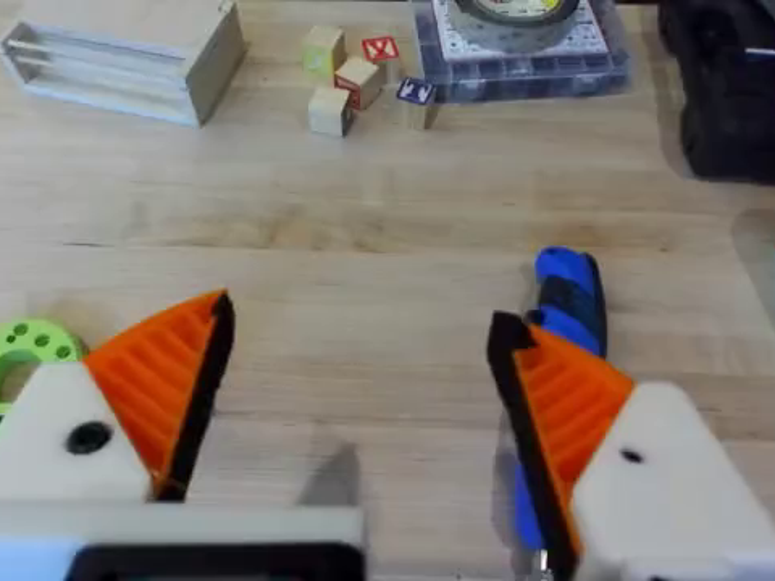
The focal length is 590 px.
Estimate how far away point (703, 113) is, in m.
0.47
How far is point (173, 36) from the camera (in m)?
0.52
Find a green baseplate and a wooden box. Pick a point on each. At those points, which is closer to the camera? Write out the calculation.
Green baseplate: at (26, 341), depth ~ 40.6 cm
Wooden box: at (141, 57), depth ~ 52.1 cm
Depths: 40.6 < 52.1
Closer: green baseplate
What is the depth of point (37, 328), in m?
0.41
